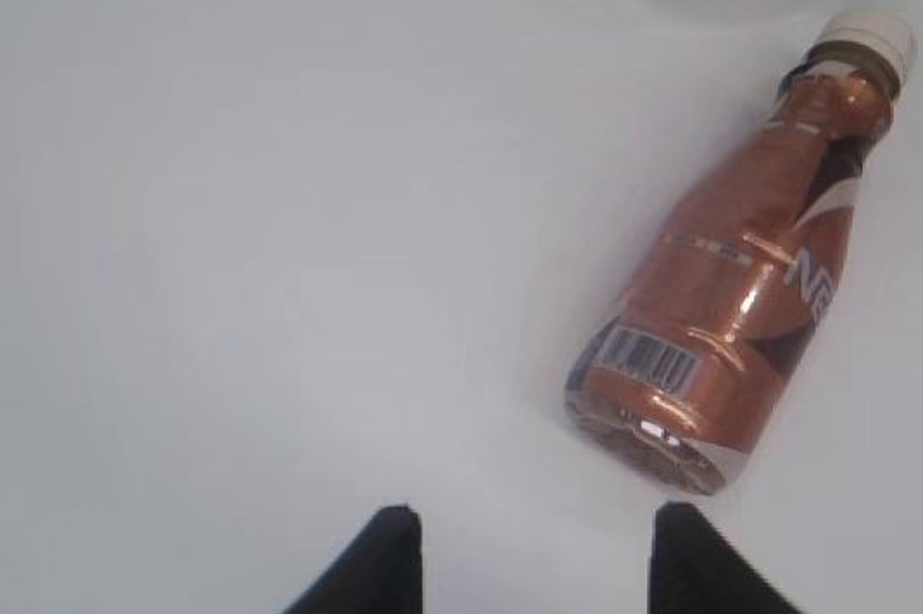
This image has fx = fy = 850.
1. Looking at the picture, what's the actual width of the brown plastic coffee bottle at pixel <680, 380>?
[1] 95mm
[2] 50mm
[2]
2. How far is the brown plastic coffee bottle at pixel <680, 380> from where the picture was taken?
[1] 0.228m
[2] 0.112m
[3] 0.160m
[1]
